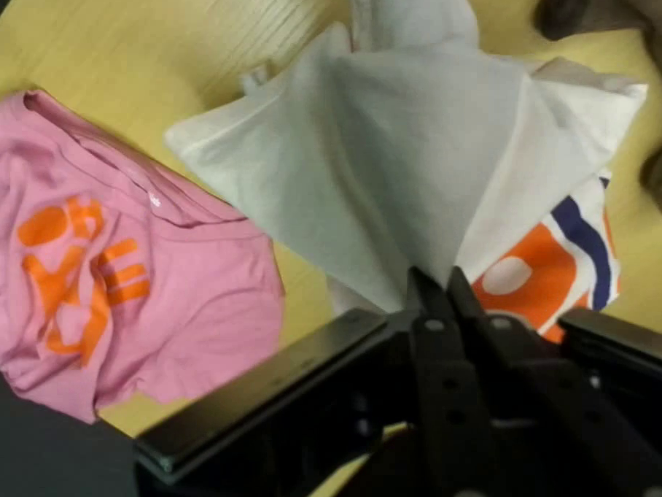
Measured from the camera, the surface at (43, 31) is 328 millimeters away.
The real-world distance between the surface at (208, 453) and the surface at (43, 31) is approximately 330 millimeters.
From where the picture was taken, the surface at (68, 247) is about 367 millimeters away.
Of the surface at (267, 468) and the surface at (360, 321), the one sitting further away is the surface at (360, 321).
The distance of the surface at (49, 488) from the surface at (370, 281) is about 1760 millimeters.
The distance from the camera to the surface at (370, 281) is 172 millimeters.
